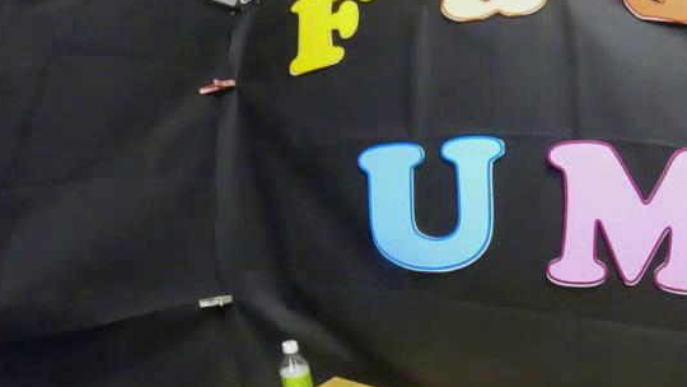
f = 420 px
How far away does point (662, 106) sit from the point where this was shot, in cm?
56.4 cm
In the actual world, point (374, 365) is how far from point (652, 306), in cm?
68.4 cm
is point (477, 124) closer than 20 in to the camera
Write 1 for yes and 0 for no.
0
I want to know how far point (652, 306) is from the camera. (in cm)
56.3 cm
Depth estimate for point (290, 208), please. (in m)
1.106 m
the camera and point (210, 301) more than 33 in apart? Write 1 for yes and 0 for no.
1
